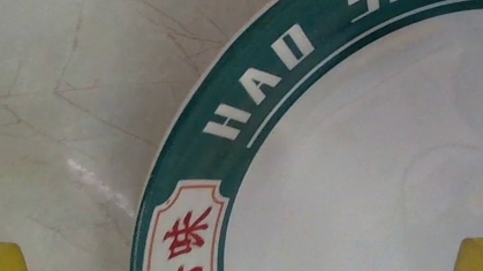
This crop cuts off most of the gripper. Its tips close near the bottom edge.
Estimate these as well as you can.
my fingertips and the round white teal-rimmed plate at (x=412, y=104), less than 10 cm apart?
Yes.

